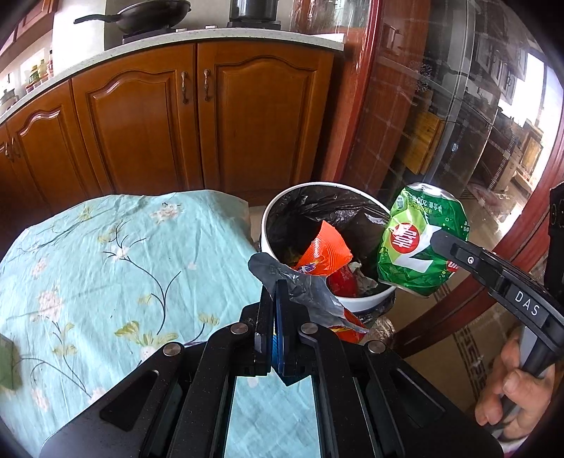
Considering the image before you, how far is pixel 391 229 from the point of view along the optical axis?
160mm

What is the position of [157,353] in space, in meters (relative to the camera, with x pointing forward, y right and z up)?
(0.062, -0.041, -0.044)

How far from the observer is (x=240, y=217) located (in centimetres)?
34.6

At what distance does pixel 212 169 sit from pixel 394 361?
827 millimetres

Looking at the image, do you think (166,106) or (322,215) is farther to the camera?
(166,106)

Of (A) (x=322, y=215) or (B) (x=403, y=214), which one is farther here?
(A) (x=322, y=215)

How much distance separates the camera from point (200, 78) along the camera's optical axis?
0.524 meters

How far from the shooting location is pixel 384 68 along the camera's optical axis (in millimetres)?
444

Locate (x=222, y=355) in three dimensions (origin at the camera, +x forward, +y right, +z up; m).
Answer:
(0.064, -0.017, -0.042)

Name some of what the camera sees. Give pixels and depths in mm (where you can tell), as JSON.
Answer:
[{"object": "squashed green soda can", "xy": [420, 243], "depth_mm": 140}, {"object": "counter", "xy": [200, 35]}, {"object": "orange packet", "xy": [326, 252], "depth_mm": 124}]

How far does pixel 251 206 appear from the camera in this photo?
97.7 cm

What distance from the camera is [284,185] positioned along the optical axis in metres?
0.932

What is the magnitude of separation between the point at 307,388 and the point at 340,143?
2.540 ft

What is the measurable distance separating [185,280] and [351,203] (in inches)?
10.26

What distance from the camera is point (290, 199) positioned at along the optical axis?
31.2 cm

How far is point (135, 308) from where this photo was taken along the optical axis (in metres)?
0.198

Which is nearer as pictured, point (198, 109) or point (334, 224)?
point (334, 224)

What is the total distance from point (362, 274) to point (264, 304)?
26.3 cm
